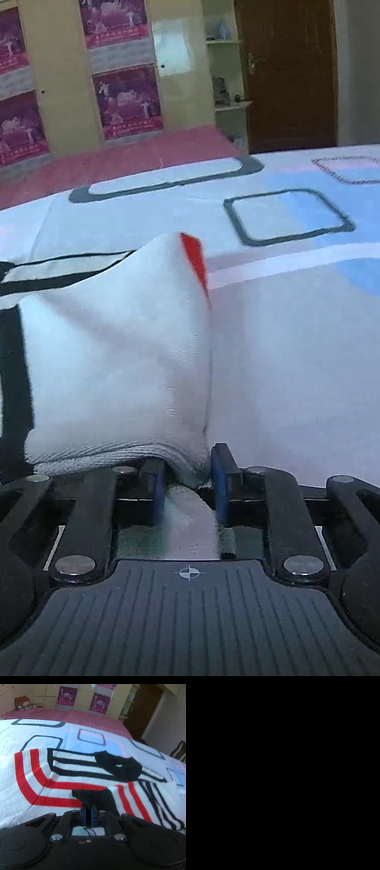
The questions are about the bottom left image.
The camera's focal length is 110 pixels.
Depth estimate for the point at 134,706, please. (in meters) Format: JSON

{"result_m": 2.449}

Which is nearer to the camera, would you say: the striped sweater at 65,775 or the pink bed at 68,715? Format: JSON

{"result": "striped sweater"}

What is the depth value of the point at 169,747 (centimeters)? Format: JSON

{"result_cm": 214.1}

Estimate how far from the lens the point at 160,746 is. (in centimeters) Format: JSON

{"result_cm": 248.8}

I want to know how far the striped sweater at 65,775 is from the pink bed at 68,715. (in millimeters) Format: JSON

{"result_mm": 1474}

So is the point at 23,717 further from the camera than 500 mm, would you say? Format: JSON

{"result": true}

